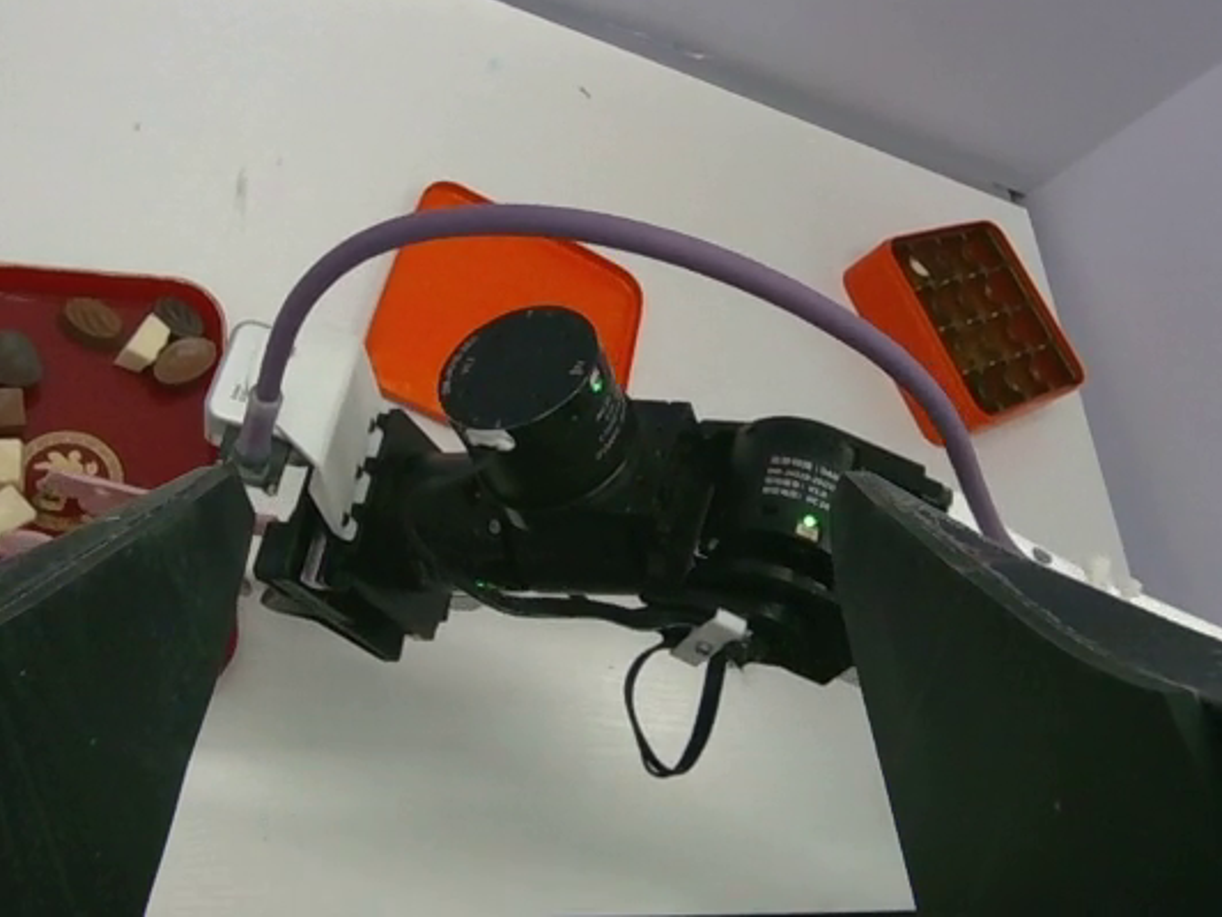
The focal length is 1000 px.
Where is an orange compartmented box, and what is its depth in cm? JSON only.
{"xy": [942, 290], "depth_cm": 90.4}
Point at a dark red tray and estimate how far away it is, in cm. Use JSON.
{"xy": [118, 424], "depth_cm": 55.2}
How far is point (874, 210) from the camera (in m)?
0.98
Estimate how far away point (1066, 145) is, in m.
1.09
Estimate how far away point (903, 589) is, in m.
0.12
